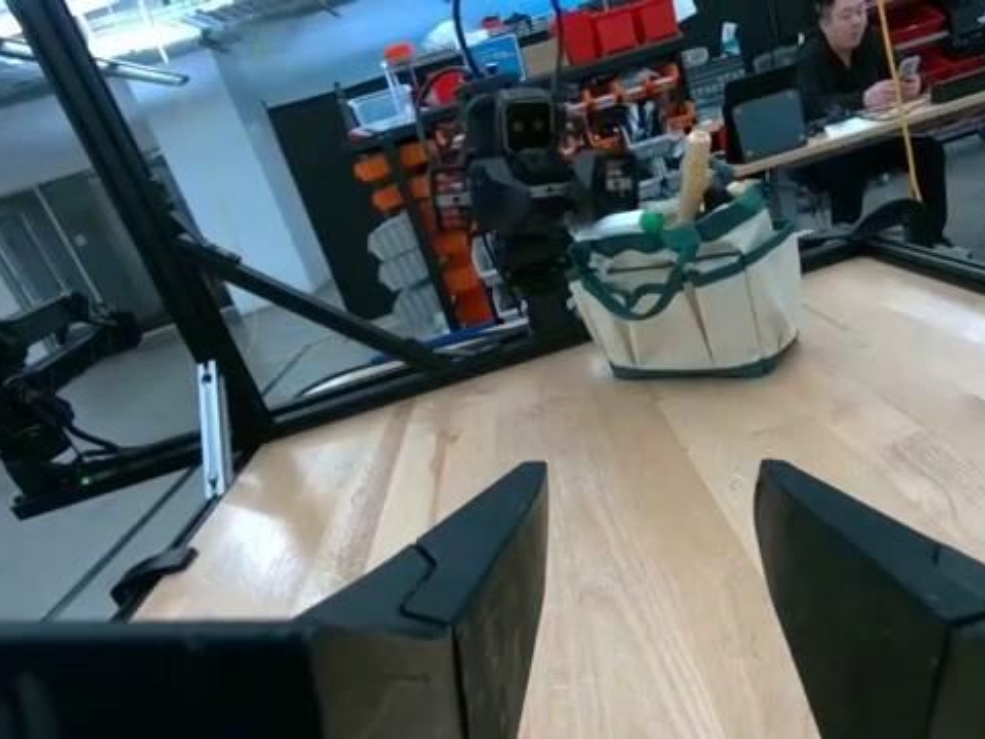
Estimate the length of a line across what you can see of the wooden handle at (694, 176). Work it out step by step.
Real size: about 7.2 cm
Endpoints: (690, 221), (699, 129)
Size in the image = sqrt((699 - 690)^2 + (221 - 129)^2) = 92 px
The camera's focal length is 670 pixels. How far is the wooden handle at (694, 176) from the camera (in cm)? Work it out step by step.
Depth = focal length * real size / size in the image = 670 * 7.2 / 92 = 52.4 cm
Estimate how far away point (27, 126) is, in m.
4.68
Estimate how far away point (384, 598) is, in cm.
6.2
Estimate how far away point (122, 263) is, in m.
5.02
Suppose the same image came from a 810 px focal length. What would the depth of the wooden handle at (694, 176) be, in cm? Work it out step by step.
Depth = focal length * real size / size in the image = 810 * 7.2 / 92 = 63.4 cm
